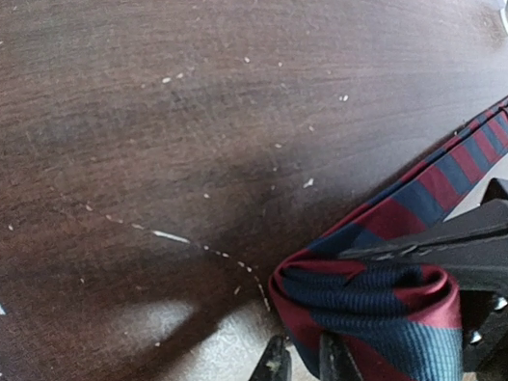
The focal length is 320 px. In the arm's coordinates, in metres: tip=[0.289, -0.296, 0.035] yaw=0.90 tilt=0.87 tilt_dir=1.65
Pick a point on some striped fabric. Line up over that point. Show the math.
Striped fabric: at (393, 312)
Spot straight below the gripper: (258, 324)
Offset right in the picture ≈ 0.010 m
Offset up in the picture ≈ 0.015 m
Picture right, in the arm's axes = (cos(yaw), sin(yaw)) = (cos(0.90), sin(0.90)) = (0.622, 0.783)
Picture up, in the arm's axes = (-sin(yaw), cos(yaw)) = (-0.783, 0.622)
Move = offset right × picture right + offset up × picture up = 0.010 × (0.622, 0.783) + 0.015 × (-0.783, 0.622) = (-0.006, 0.017) m
Target = tip + move = (0.289, -0.296) + (-0.006, 0.017) = (0.283, -0.279) m
Distance to move = √((-0.006)² + 0.017²) = 0.018 m
Lined up before the move (within 0.02 m)? 0.018 < 0.02, so yes
